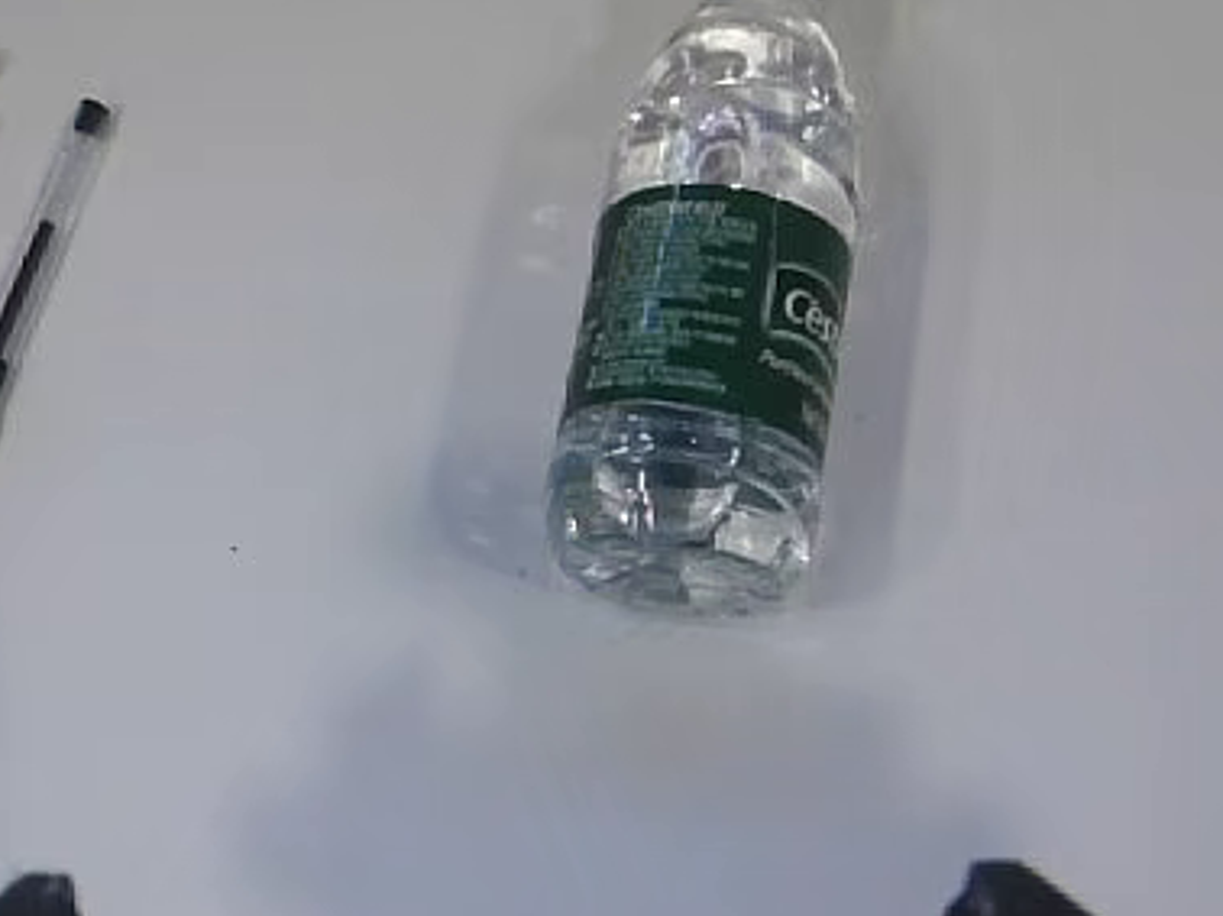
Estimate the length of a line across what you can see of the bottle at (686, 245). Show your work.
Real size ≈ 5.7 cm
Opposite edges: (597, 234), (848, 266)
Size in the image = √((848 - 597)² + (266 - 234)²) = 253 px
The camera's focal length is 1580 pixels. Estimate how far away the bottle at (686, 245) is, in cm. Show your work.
Distance from the camera = focal length · real size / size in the image = 1580 · 5.7 / 253 = 35.6 cm
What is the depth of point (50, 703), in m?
0.405
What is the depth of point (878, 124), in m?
0.412
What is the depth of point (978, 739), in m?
0.356
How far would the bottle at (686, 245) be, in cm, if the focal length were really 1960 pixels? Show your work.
Distance from the camera = focal length · real size / size in the image = 1960 · 5.7 / 253 = 44.2 cm
